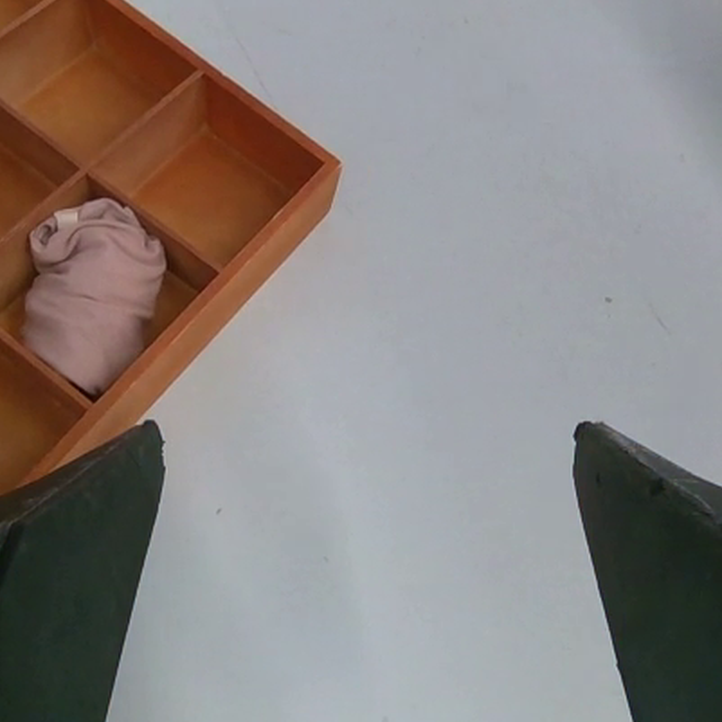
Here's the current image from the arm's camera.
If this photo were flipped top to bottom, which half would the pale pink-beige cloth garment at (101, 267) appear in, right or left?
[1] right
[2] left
[2] left
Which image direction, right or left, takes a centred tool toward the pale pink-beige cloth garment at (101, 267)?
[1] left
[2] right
[1] left
